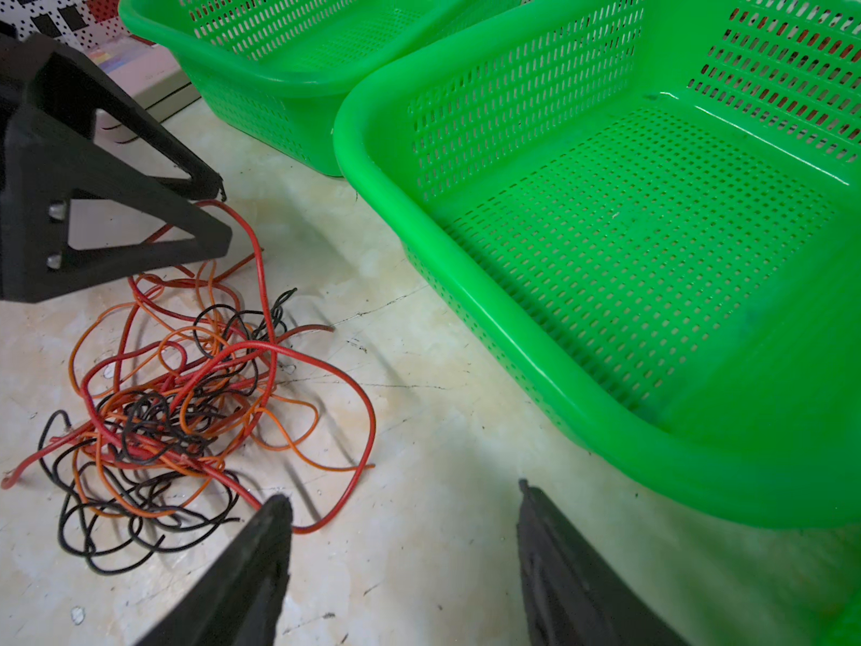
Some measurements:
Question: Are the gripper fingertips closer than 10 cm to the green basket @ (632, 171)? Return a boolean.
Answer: False

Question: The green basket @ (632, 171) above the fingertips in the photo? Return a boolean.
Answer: True

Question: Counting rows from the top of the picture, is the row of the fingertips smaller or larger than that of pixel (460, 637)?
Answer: Smaller

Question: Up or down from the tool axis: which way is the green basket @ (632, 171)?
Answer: Up

